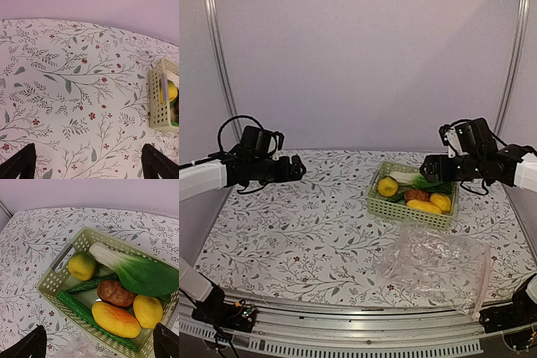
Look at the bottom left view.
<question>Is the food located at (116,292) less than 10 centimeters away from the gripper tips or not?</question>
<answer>no</answer>
